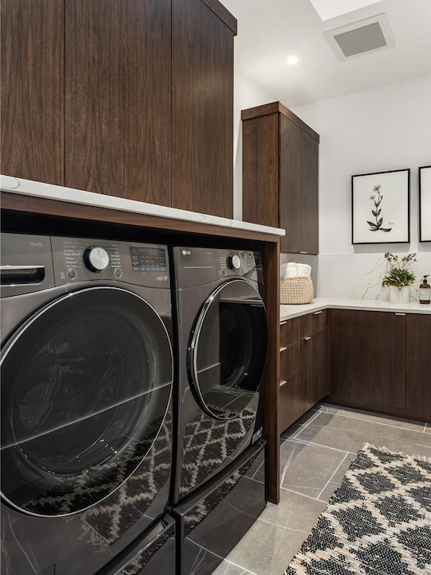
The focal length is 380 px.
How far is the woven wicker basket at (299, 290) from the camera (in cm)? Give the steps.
Opposite edges: (279, 291), (314, 291)
Real size ≈ 27.6 cm
Size in the image = 314 − 279 = 35 px
Distance from the camera = focal length × real size / size in the image = 380 × 27.6 / 35 = 299.7 cm
